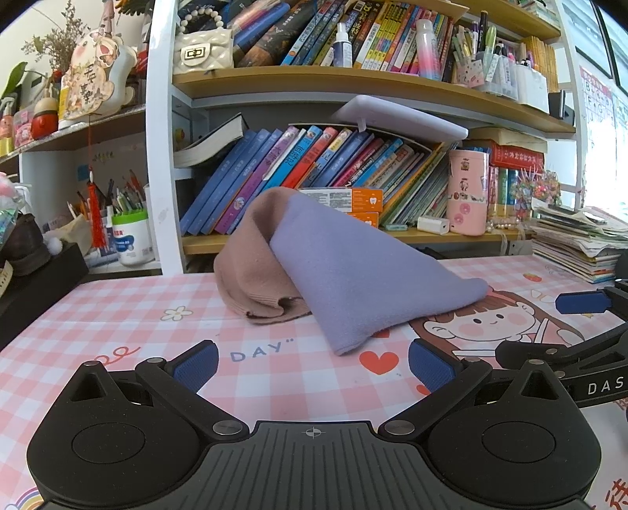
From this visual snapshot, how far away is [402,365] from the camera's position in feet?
0.763

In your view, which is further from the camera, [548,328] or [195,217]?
[195,217]

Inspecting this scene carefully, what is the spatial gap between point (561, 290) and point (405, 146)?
400 mm

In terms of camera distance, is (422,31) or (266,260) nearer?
(266,260)

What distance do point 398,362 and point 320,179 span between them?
14.80 inches

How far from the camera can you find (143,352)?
0.807ft

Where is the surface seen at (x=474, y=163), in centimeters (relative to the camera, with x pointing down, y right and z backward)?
(-20.2, 30.1, -46.7)

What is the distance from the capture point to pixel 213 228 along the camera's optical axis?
19.82 inches

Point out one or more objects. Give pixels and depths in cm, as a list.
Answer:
- pink checked bench (117, 314): 31.6 cm
- purple cloth (353, 274): 30.0 cm
- brown garment (251, 267): 33.6 cm

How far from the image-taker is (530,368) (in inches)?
2.87

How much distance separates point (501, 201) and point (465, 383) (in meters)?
0.712

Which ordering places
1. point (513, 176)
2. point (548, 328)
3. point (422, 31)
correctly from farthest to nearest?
point (513, 176)
point (422, 31)
point (548, 328)

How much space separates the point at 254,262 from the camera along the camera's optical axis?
1.105 ft

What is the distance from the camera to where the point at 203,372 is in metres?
0.115

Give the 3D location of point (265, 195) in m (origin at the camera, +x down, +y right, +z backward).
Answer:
(-0.093, -0.061, -0.353)

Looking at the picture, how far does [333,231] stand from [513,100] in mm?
519

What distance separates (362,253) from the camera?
32.7 cm

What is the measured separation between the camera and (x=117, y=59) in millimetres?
296
